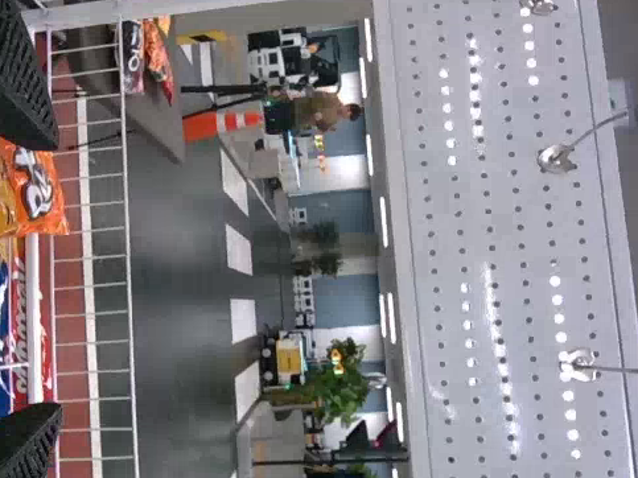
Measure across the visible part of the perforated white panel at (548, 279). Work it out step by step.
True span ≈ 19.5 cm
Opposite edges: (399, 294), (632, 272)
Span in the image = √((632 − 399)² + (294 − 272)²) = 234 px
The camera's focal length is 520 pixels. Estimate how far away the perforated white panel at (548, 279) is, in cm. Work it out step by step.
Distance = focal length × true span ÷ span in the image = 520 × 19.5 ÷ 234 = 43.3 cm
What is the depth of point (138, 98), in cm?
134.4
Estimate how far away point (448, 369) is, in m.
0.45
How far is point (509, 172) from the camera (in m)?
0.45
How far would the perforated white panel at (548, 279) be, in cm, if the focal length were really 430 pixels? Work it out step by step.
Distance = focal length × true span ÷ span in the image = 430 × 19.5 ÷ 234 = 35.8 cm
